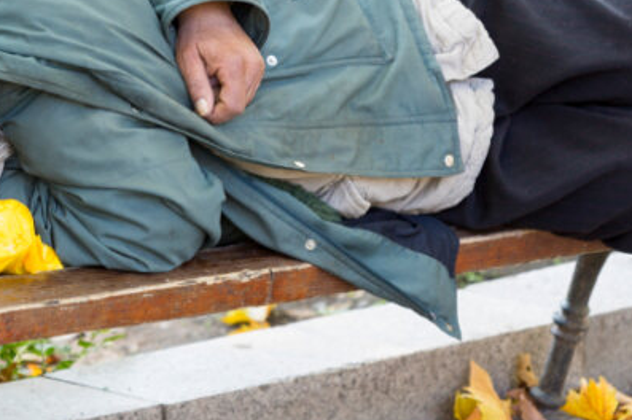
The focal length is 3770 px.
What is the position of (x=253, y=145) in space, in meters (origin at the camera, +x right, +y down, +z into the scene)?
(-0.09, -0.10, 5.69)

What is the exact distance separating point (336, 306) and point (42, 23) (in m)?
4.44

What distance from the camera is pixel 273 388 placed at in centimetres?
732

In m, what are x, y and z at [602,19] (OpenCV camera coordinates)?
(0.47, -0.31, 6.15)

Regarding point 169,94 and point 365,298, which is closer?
point 169,94

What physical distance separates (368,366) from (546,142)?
1.53m

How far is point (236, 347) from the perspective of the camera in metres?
7.79

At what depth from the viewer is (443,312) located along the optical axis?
227 inches

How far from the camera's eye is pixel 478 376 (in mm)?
7889

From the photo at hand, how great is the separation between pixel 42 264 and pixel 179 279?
219 millimetres

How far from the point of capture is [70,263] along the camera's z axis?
5.61 m

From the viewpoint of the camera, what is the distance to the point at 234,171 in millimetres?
5813

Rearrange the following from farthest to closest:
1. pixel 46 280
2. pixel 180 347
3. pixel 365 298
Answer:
1. pixel 365 298
2. pixel 180 347
3. pixel 46 280

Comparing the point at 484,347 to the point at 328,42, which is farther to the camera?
the point at 484,347

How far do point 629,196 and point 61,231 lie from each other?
3.26 feet

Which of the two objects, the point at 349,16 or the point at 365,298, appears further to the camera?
the point at 365,298

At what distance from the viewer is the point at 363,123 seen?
19.1 ft

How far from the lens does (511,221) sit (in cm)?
616

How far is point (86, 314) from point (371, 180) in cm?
80

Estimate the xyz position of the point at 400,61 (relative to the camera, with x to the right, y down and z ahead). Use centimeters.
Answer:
(13, -23, 588)

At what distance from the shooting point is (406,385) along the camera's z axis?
25.3ft

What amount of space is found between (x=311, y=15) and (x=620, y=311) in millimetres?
2739

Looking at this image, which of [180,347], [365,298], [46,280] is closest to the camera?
[46,280]
